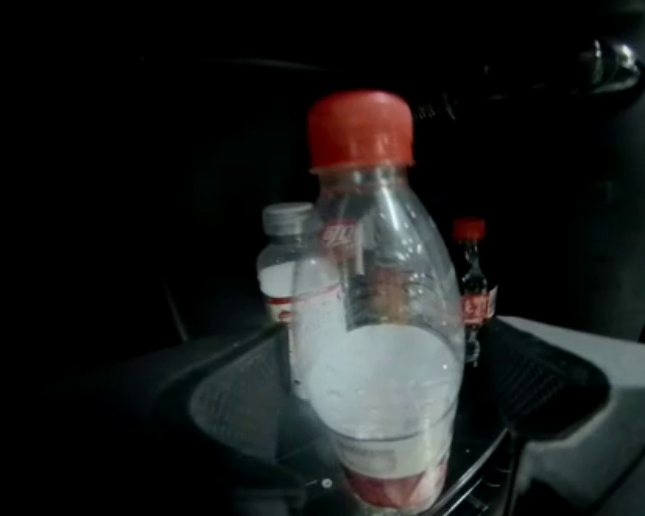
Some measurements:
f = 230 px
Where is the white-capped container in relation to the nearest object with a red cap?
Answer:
The white-capped container is behind it and slightly to its left.
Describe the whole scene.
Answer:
A clear plastic bottle with a red cap stands in the foreground of a very dark scene. Behind it are a white-capped bottle on the left and a smaller bottle with a red cap and red label on the right. Black, textured gripper-like parts show on either side near the bottom, with a grey surface at the right.
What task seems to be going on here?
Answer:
The robot or hand-held gripper seems to be reaching for or handling a bottle.
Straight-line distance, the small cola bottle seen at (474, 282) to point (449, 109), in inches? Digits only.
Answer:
6.1
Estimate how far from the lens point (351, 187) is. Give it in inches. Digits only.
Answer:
2.4
